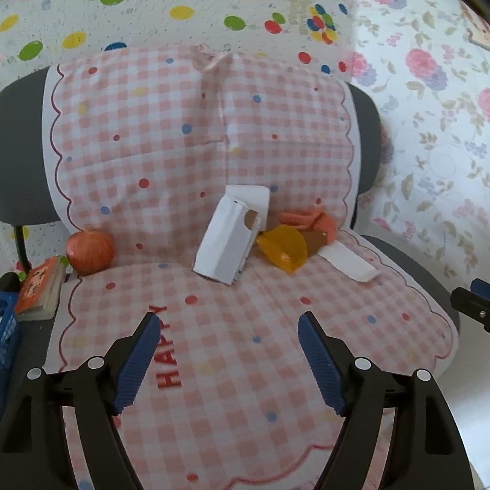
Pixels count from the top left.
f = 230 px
- Check which of the amber plastic cup seen at (x=282, y=247) and the book seen at (x=41, y=288) is farther from the camera.
A) the book B) the amber plastic cup
- B
- From end to end, how long is the white carton seen at (x=229, y=241)?
A) 127 millimetres B) 61 millimetres
- A
- The flat white packet seen at (x=350, y=262) is how far from the camera?
A) 640 millimetres B) 231 millimetres C) 384 millimetres D) 139 millimetres
- C
- Tell which is farther away: the red-orange fruit seen at (x=90, y=251) or the pink checked cover seen at (x=225, y=339).
A) the pink checked cover B) the red-orange fruit
- B
